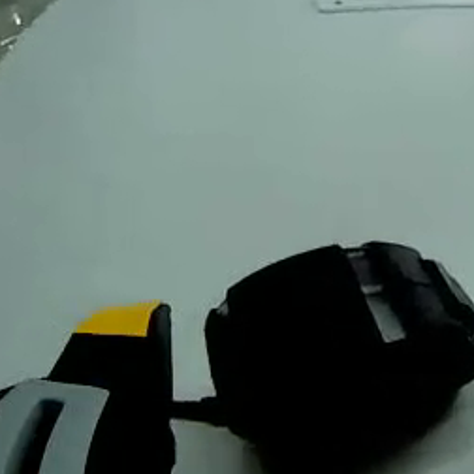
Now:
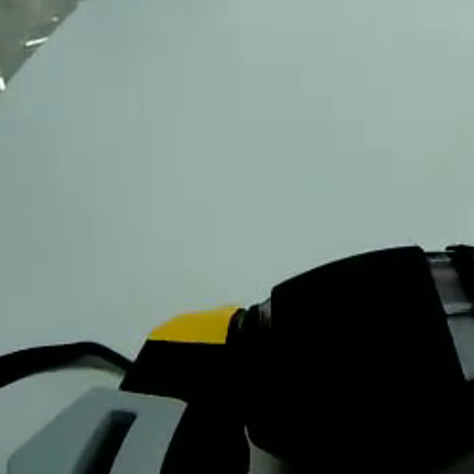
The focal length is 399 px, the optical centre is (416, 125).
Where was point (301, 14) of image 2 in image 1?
[225, 46]
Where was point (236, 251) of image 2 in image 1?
[190, 273]
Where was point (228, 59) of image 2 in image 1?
[160, 94]
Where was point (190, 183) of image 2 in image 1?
[140, 215]
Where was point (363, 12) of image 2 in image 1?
[283, 41]
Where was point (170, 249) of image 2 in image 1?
[129, 278]
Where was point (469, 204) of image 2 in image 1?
[395, 211]
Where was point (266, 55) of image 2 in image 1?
[195, 89]
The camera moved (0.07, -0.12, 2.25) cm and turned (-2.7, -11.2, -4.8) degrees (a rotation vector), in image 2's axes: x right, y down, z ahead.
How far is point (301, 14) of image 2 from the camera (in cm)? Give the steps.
Same point in image 1: (225, 46)
Lens distortion: too large to triangulate
Depth by eye ≈ 37.1 cm
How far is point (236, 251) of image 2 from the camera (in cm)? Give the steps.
Same point in image 1: (190, 273)
Lens distortion: too large to triangulate
Depth by eye ≈ 16.9 cm
